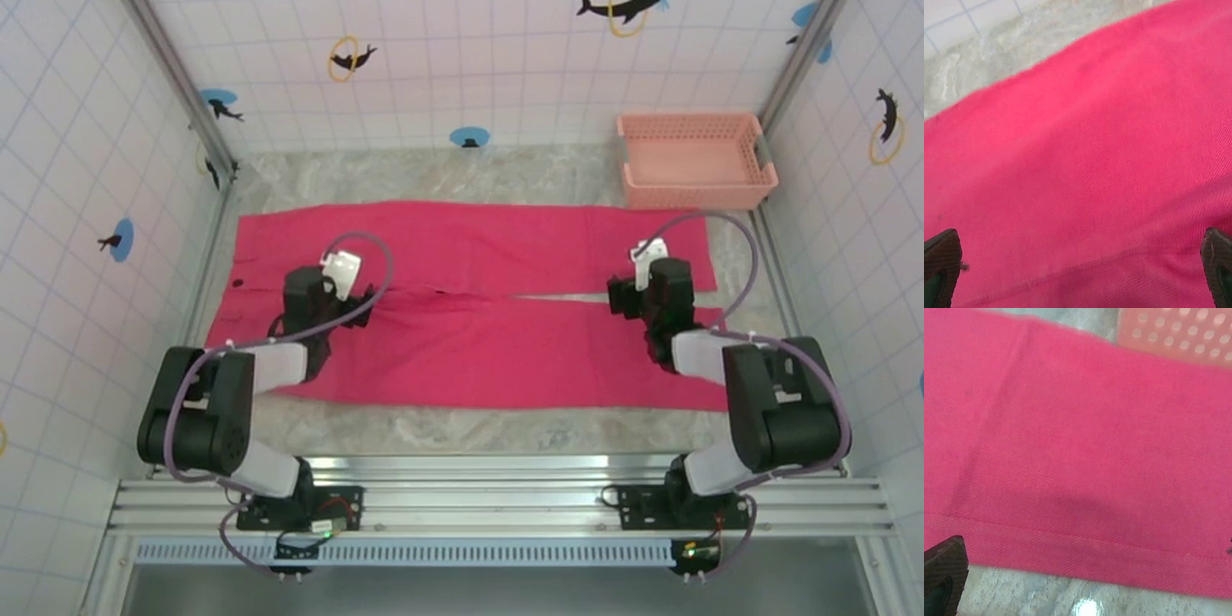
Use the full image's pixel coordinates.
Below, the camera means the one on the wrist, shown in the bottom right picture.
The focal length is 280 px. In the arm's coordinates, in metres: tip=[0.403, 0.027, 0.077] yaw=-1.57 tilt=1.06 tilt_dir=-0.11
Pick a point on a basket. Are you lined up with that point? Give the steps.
Basket: at (1221, 333)
Spot straight below the gripper: (1076, 582)
Offset right in the image ≈ 0.110 m
Offset up in the image ≈ 0.186 m
Image right, in the arm's axes = (cos(yaw), sin(yaw)) = (cos(-1.57), sin(-1.57)) = (0.001, -1.000)
Image up, in the arm's axes = (-sin(yaw), cos(yaw)) = (1.000, 0.001)
Move = offset right × image right + offset up × image up = 0.110 × (0.001, -1.000) + 0.186 × (1.000, 0.001) = (0.186, -0.110) m
New position = tip + move = (0.403, 0.027) + (0.186, -0.110) = (0.589, -0.083) m
Length of the move = √(0.186² + (-0.110)²) = 0.216 m
Lined up (within 0.02 m)? 0.216 ≥ 0.02, so no
